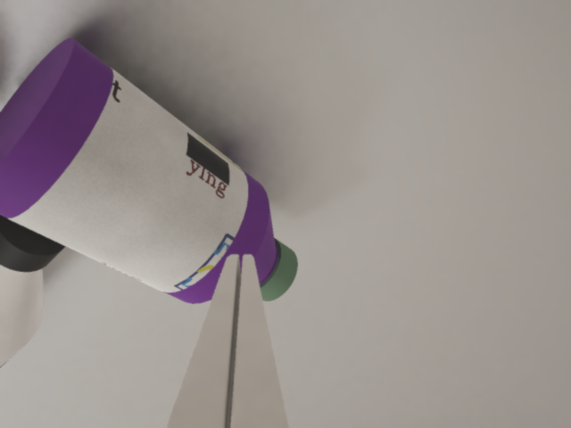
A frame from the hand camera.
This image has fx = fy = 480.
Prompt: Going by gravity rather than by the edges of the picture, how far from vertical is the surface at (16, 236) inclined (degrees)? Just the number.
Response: 0

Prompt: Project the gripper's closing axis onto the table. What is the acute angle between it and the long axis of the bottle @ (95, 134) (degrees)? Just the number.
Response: 50

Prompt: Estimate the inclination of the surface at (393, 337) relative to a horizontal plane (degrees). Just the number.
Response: 0

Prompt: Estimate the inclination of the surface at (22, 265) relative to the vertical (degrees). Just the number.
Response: 79

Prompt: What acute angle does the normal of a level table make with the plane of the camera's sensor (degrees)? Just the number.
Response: 44

